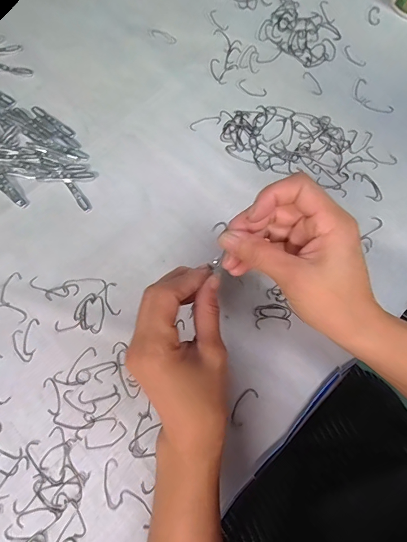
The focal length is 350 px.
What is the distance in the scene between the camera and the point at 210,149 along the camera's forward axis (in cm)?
43.1

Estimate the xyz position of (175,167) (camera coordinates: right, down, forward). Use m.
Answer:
(-0.034, -0.126, 0.425)

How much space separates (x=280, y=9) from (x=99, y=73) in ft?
0.892

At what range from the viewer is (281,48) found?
480 millimetres

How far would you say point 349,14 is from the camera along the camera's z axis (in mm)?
494

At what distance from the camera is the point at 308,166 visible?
17.01 inches

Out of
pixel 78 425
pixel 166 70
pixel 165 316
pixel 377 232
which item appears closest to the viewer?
pixel 165 316

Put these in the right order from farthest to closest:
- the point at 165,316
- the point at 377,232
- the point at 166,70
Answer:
1. the point at 166,70
2. the point at 377,232
3. the point at 165,316

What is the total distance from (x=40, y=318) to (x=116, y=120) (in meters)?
0.260

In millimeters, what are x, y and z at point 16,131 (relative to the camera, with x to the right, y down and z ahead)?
(-235, -175, 430)

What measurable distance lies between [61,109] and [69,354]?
308 millimetres

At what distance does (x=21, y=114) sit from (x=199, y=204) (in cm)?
26.1

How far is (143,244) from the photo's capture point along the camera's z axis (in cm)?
39.8

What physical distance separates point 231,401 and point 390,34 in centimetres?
53.1

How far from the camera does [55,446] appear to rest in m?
0.338

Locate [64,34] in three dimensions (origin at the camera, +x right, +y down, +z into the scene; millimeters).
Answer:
(-192, -326, 471)

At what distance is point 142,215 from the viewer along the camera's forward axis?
0.408m

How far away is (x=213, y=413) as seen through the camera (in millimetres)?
227

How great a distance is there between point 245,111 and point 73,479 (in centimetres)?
45.4

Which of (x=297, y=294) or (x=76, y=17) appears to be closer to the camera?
(x=297, y=294)

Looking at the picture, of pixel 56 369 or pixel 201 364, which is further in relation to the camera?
pixel 56 369

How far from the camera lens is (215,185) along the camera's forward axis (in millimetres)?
420

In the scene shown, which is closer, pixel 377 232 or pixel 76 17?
pixel 377 232
